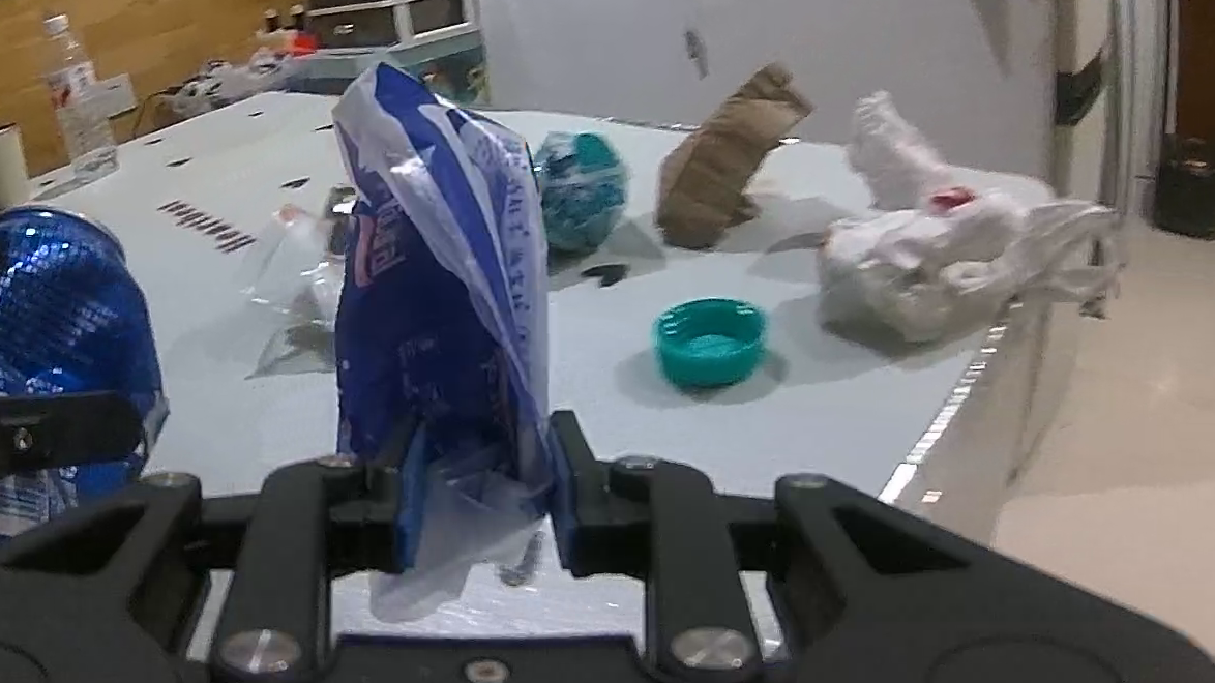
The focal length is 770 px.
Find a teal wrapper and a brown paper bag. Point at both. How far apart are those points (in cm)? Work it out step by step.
Teal wrapper: at (580, 195), depth ≈ 43.9 cm
Brown paper bag: at (724, 164), depth ≈ 43.3 cm
Difference across the image ≈ 8.7 cm
Depth difference = 43.9 - 43.3 = 0.6 cm
Straight-line distance = sqrt(difference across the image^2 + depth difference^2) = sqrt(8.7^2 + 0.6^2) = 8.7 cm
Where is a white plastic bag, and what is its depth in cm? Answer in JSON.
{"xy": [952, 245], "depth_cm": 31.4}
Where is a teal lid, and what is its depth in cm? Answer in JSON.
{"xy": [711, 343], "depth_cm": 33.4}
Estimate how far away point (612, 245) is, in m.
0.468
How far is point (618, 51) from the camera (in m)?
1.376
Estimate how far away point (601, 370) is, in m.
0.343
